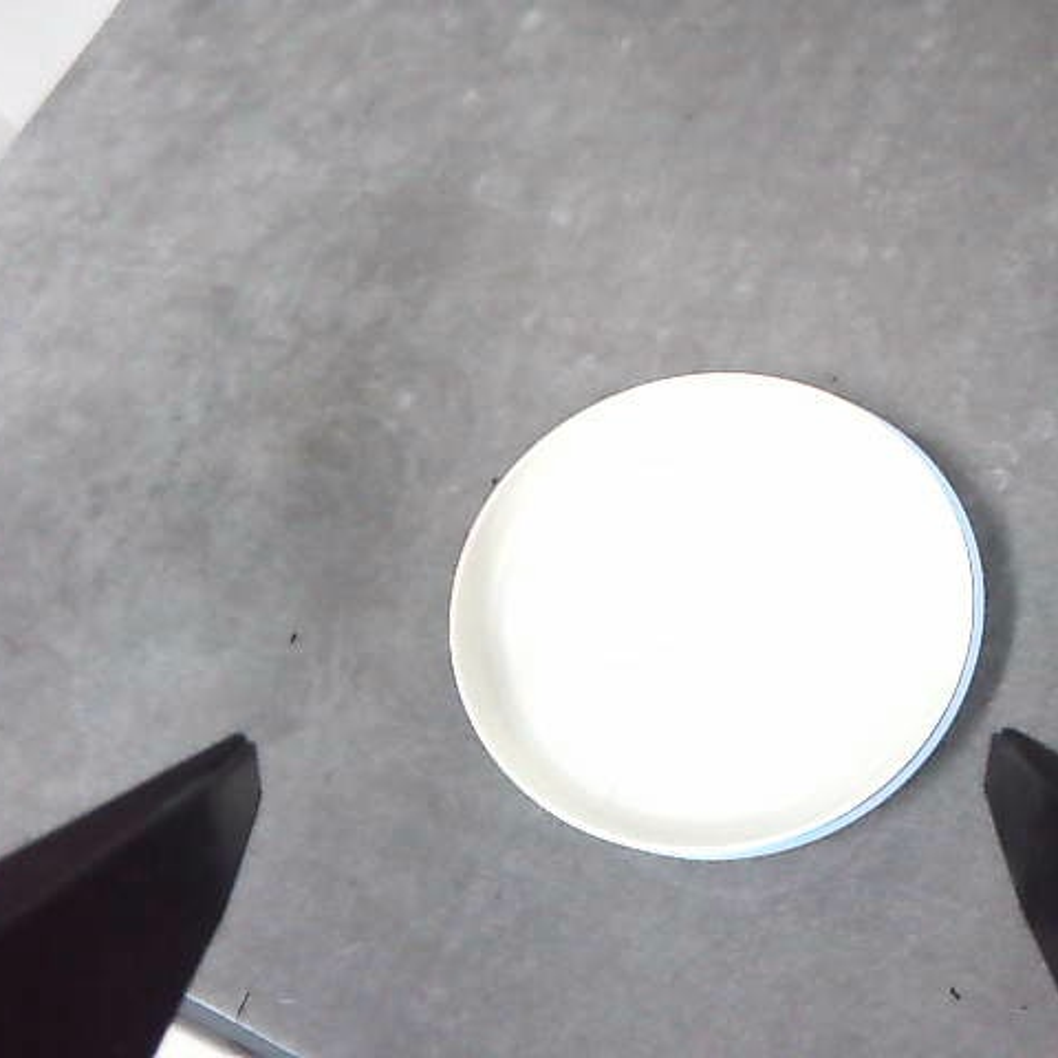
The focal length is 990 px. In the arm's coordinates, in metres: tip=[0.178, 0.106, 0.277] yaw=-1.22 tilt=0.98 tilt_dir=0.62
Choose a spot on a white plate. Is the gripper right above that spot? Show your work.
White plate: at (715, 616)
Going straight down, the gripper lands at: (908, 1003)
Error right in the image ≈ -0.054 m
Error up in the image ≈ 0.144 m
Image right, in the arm's axes = (cos(yaw), sin(yaw)) = (cos(-1.22), sin(-1.22)) = (0.344, -0.939)
Image up, in the arm's axes = (-sin(yaw), cos(yaw)) = (0.939, 0.344)
Move = error right × image right + error up × image up = -0.054 × (0.344, -0.939) + 0.144 × (0.939, 0.344) = (0.117, 0.100) m
Goal = tip + move = (0.178, 0.106) + (0.117, 0.100) = (0.295, 0.206) m
Distance to move = √(0.117² + 0.100²) = 0.154 m
Lined up (within 0.02 m)? 0.154 ≥ 0.02, so no
